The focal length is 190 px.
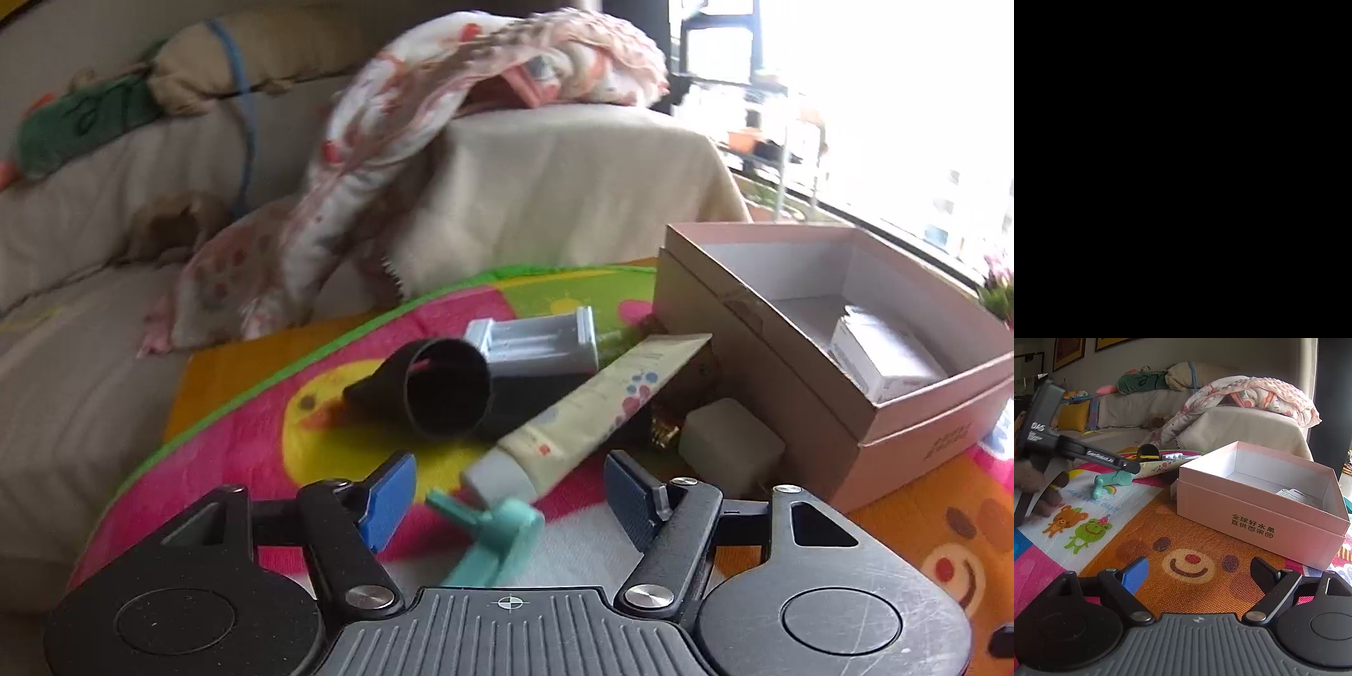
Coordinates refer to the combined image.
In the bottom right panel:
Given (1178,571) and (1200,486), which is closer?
(1178,571)

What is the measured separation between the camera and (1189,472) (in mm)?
212

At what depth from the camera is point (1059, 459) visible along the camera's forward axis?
190 millimetres

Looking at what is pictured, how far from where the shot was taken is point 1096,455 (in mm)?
204

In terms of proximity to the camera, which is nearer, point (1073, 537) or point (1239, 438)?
point (1073, 537)

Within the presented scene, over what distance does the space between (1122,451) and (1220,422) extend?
0.933 ft

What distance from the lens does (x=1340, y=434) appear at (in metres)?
0.667

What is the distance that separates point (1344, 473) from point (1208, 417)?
2.867 m

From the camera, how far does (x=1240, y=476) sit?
35.9 cm

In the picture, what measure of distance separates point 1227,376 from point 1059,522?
1.086m

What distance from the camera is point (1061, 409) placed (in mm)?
1366

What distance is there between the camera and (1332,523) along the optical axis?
13.9 centimetres

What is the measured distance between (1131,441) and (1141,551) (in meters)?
0.763

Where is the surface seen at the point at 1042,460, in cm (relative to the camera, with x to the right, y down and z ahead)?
(-16.2, -5.4, 17.5)

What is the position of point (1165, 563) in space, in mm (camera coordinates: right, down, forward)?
(-18, 55, 183)

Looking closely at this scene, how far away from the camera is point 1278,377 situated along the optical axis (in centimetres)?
81.4

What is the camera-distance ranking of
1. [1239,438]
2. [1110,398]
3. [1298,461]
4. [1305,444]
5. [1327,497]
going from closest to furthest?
[1327,497] < [1298,461] < [1305,444] < [1239,438] < [1110,398]
